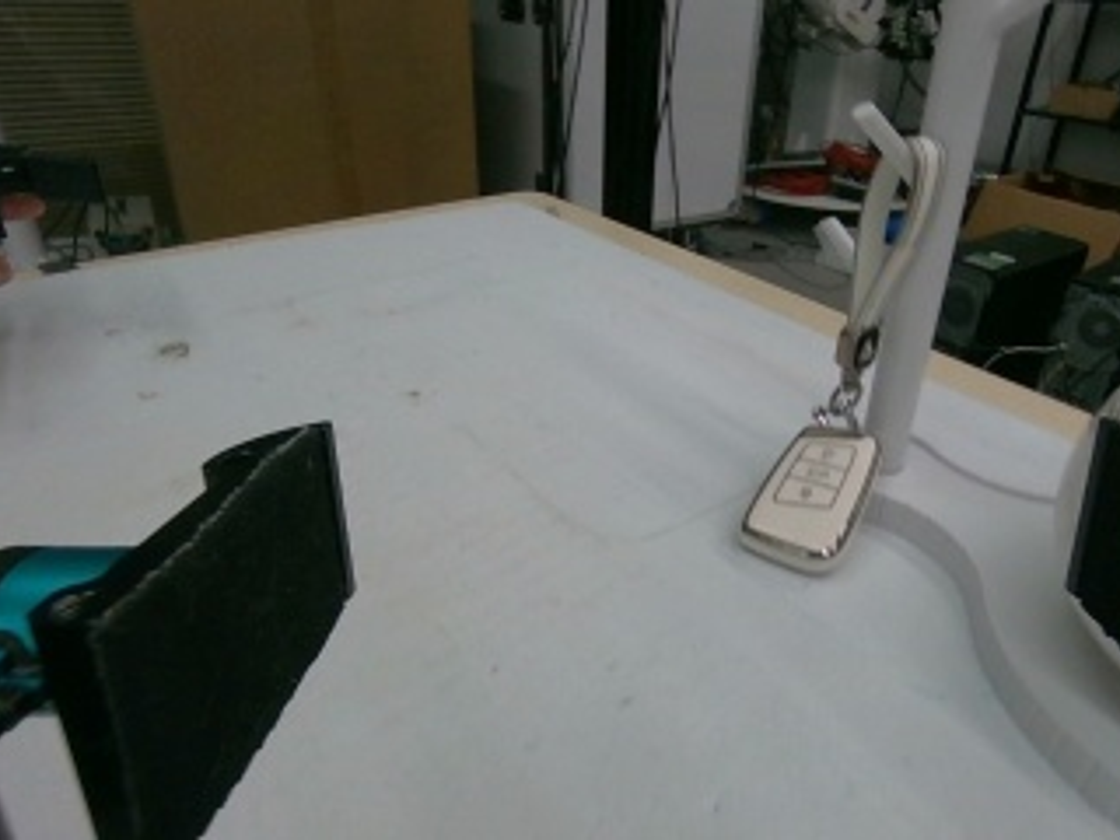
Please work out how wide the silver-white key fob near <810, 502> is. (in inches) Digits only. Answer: 1.5
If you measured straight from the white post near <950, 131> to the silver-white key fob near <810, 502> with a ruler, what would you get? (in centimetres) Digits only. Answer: 14.4
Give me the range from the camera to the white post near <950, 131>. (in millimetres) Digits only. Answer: 264
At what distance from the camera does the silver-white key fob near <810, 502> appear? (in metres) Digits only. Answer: 0.302
